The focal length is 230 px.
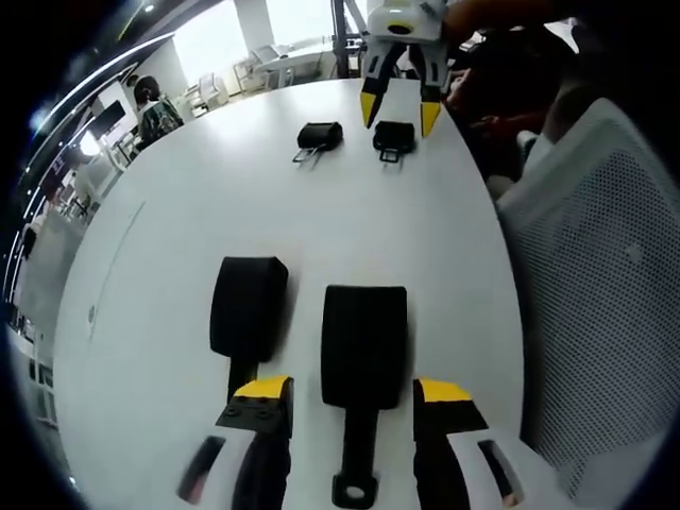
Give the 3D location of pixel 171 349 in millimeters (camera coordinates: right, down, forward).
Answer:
(-165, 72, 150)

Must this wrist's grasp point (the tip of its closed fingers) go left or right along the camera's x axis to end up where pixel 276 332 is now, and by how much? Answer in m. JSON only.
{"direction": "left", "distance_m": 0.056}

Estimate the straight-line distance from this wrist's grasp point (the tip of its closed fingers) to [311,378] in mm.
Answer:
38

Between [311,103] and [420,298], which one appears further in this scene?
[311,103]

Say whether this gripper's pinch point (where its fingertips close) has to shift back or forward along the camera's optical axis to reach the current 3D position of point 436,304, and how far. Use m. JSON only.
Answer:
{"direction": "forward", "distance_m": 0.037}

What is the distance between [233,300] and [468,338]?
0.539 feet

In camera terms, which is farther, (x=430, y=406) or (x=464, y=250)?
(x=464, y=250)

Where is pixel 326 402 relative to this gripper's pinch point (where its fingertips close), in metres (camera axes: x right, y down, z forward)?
(-0.017, 0.018, -0.001)

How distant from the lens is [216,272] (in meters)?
0.181

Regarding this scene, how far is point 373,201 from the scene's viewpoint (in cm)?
20.0

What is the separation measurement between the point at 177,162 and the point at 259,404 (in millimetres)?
480

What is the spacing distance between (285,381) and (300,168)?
0.221 meters

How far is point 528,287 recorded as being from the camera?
6.24 inches

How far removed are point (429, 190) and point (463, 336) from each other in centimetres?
13.9

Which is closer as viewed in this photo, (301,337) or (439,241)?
(301,337)

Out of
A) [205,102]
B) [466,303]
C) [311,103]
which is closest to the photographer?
[466,303]

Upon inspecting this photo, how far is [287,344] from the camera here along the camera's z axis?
0.149 metres

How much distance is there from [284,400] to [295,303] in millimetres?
87

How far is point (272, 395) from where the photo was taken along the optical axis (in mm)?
82

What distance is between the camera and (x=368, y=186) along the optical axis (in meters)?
0.210

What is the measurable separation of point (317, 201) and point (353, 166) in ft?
0.205

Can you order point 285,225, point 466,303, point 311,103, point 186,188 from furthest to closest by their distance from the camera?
point 311,103 > point 186,188 > point 285,225 > point 466,303

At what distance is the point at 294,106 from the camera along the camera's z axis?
1.115ft

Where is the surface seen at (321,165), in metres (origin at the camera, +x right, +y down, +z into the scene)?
(-0.033, -0.119, 0.233)

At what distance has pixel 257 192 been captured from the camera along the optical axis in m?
0.223

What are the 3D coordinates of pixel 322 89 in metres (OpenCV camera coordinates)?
(-0.064, -0.409, 0.384)

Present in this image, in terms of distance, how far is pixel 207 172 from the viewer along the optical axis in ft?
0.870
